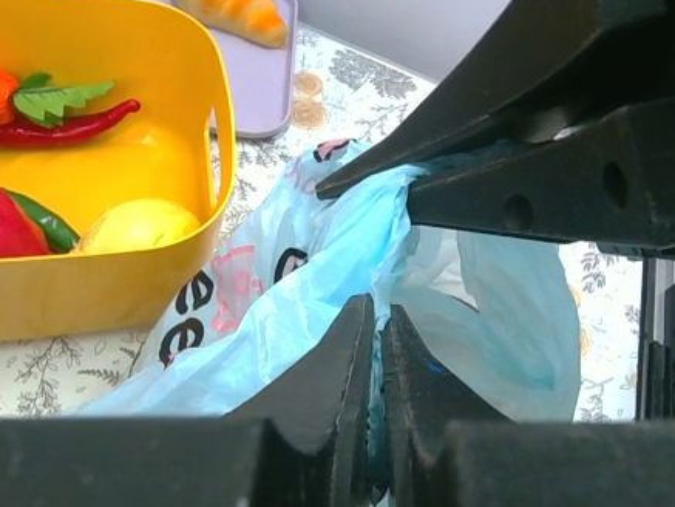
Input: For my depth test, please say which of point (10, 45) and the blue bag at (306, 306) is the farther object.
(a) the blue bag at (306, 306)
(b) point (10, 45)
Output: (b)
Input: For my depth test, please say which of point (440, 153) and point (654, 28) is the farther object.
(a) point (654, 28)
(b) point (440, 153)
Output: (b)
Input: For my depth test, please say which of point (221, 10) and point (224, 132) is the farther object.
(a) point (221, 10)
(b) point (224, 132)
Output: (a)
